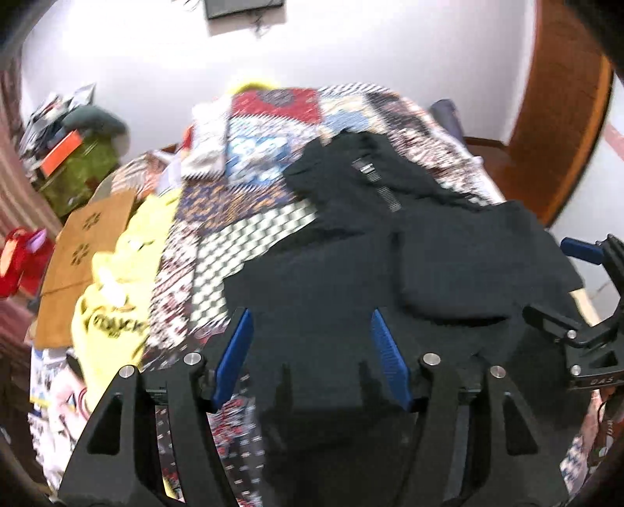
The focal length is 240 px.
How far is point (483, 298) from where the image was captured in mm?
241

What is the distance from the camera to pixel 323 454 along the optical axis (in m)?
0.160

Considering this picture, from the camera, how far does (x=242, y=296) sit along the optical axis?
11.22 inches

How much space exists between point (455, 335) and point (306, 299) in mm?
176

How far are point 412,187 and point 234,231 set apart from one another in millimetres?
300

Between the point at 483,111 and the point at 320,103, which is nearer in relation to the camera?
the point at 320,103

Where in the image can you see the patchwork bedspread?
[273,129]

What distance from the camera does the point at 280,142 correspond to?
1.587 ft

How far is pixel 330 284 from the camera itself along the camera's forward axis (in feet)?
0.906

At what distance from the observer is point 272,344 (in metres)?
0.241

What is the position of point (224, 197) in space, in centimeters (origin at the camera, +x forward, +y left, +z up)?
(47.6, 18.4, 11.3)

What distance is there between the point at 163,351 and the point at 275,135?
469 millimetres

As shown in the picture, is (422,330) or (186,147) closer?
(422,330)

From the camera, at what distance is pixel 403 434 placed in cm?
15.6

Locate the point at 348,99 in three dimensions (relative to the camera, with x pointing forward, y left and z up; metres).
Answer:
(0.599, -0.108, 0.444)

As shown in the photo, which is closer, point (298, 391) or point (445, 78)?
point (298, 391)

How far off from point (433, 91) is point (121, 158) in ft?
7.053

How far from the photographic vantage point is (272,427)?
185mm
